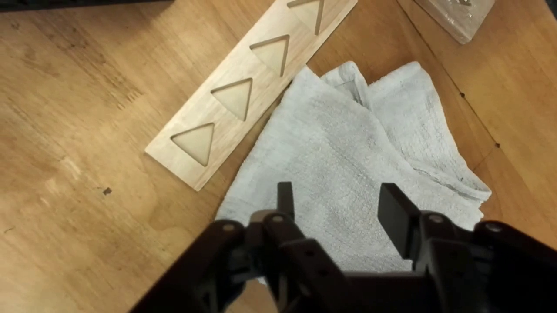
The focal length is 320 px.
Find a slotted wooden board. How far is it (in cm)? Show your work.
Location: (261, 87)
Opposite edges: (227, 55), (277, 97)
Span in the image = √((277 - 227)² + (97 - 55)²) = 65 px
Physical span ≈ 5.2 cm
Distance from the camera = focal length × physical span / span in the image = 320 × 5.2 / 65 = 25.6 cm
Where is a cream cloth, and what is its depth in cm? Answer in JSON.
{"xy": [331, 152], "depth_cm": 29.1}
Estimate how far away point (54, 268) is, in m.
0.245
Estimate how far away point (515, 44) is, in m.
0.336
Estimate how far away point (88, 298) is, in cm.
25.1
